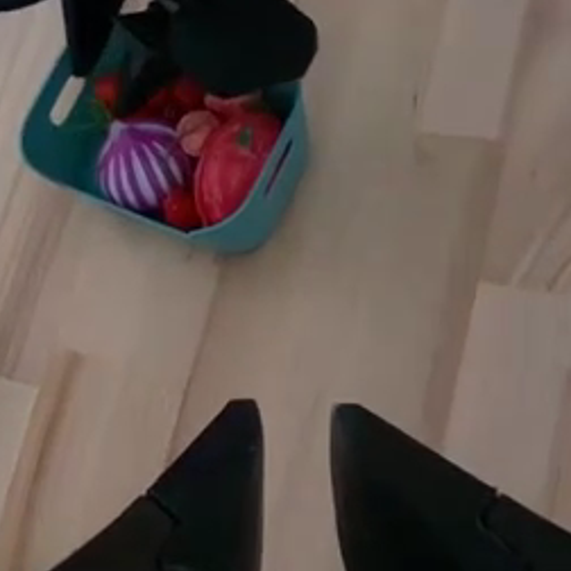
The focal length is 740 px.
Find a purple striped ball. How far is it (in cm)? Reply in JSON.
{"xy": [143, 168], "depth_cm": 40.7}
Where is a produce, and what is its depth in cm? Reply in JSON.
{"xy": [239, 141], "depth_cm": 38.6}
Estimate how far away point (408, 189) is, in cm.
39.5
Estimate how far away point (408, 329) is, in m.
0.374
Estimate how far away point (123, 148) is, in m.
0.409
